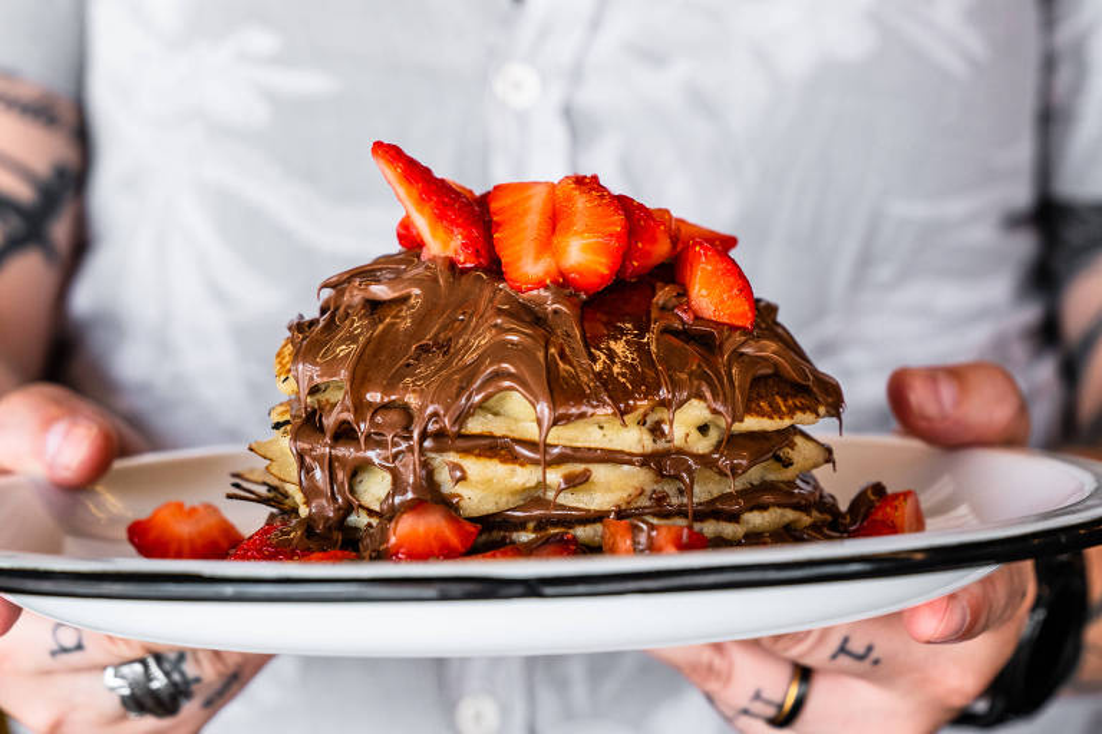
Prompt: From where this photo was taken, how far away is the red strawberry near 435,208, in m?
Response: It's 0.32 metres away.

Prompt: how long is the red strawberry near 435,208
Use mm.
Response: 37 millimetres or so.

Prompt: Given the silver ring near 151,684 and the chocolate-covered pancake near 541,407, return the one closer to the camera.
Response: Going with the chocolate-covered pancake.

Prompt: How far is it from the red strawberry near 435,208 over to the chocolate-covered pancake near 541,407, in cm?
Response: I get 6 centimetres.

